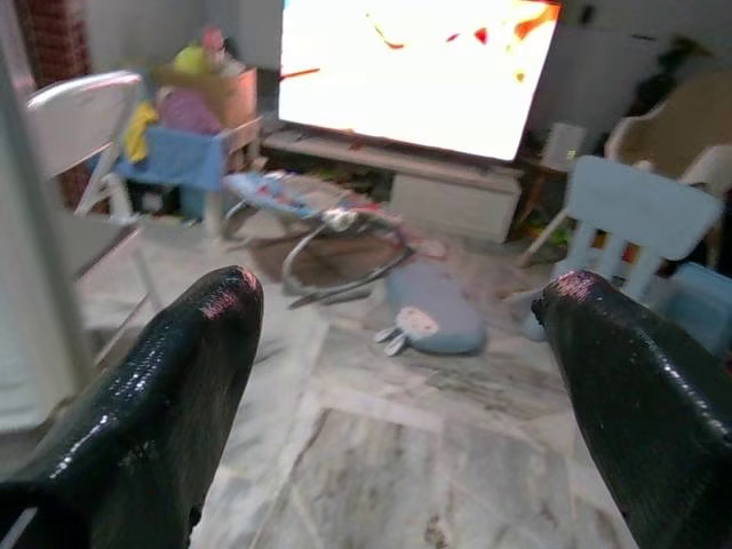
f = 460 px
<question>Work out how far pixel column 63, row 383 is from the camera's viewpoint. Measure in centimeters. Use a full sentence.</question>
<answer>Along the camera's viewing axis, pixel column 63, row 383 is 73.7 centimeters out.</answer>
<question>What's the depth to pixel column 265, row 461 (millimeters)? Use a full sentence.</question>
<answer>The depth of pixel column 265, row 461 is 1019 millimeters.</answer>
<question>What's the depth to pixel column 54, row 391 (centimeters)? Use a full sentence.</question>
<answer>Pixel column 54, row 391 sits 72.3 centimeters from the camera.</answer>
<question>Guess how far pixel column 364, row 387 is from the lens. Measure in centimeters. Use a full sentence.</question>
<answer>Along the camera's viewing axis, pixel column 364, row 387 is 125.3 centimeters out.</answer>
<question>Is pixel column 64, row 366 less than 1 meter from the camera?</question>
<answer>yes</answer>
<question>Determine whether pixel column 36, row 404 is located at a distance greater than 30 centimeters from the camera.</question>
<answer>yes</answer>
